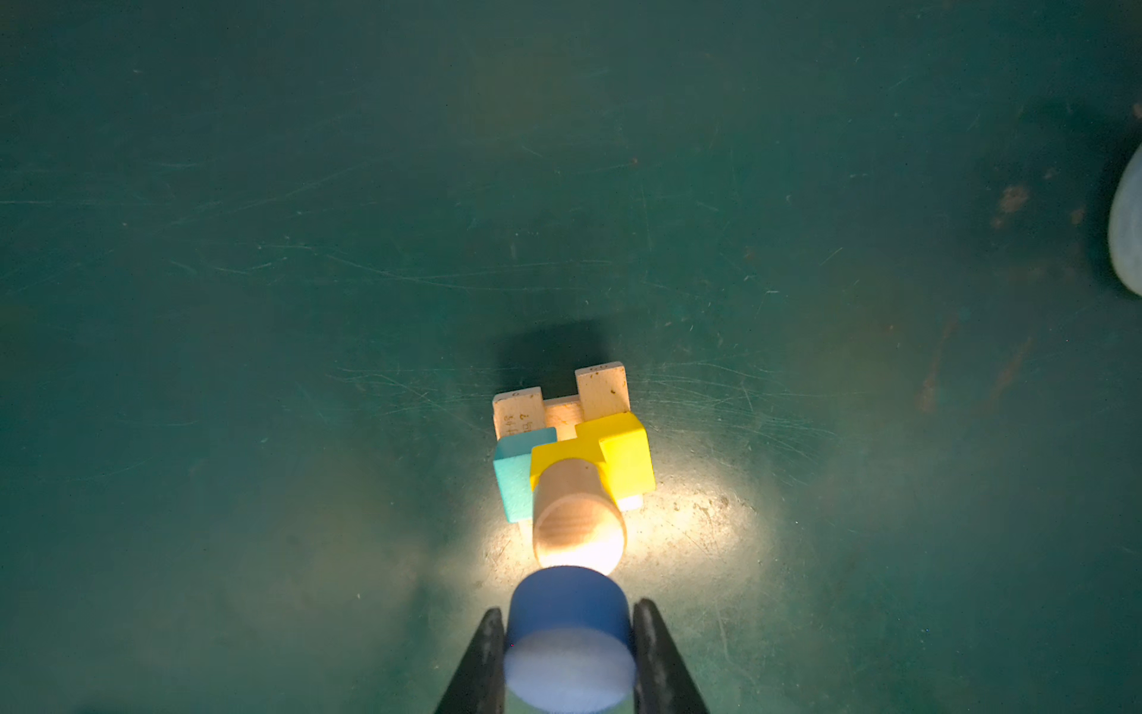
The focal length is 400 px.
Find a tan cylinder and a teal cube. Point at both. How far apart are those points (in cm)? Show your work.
Tan cylinder: at (577, 524), depth ≈ 13.0 cm
Teal cube: at (513, 450), depth ≈ 18.6 cm
Difference across the image ≈ 3.1 cm
Depth difference = 18.6 − 13.0 = 5.6 cm
Distance = √(difference across the image² + depth difference²) = √(3.1² + 5.6²) = 6.4 cm
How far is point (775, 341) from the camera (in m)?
0.23
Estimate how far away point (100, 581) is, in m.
0.24
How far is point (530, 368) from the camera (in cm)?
23.0
